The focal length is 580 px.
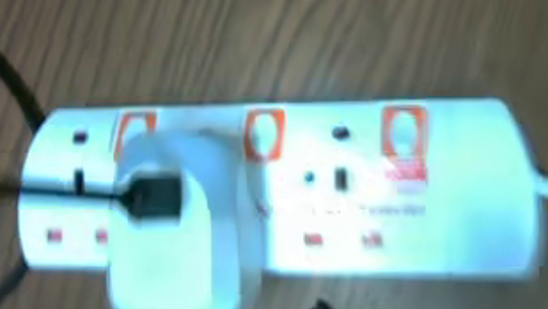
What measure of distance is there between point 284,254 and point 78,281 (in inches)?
4.41

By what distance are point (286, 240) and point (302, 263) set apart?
0.034ft

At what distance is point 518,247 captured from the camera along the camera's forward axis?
0.200 m

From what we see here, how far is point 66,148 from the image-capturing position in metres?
0.253

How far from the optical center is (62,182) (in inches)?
9.91

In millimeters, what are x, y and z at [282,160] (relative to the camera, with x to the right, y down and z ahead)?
(4, 2, 222)

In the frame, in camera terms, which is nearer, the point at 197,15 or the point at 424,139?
the point at 424,139

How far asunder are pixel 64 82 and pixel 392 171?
163mm

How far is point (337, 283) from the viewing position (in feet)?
0.799

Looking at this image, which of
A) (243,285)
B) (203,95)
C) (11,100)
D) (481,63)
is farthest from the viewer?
(11,100)

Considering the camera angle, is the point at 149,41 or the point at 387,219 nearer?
the point at 387,219

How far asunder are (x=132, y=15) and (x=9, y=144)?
0.085 meters

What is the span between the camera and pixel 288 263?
0.218 metres

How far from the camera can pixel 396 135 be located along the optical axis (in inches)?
8.39

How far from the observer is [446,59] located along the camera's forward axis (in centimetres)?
23.1

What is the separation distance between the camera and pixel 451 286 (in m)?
0.230

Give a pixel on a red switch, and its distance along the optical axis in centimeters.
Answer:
(401, 132), 21.3 centimeters

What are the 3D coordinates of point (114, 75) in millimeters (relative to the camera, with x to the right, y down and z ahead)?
(-71, -36, 276)

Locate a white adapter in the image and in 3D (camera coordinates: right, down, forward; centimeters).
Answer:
(172, 254), at (-3.3, 3.3, 20.2)
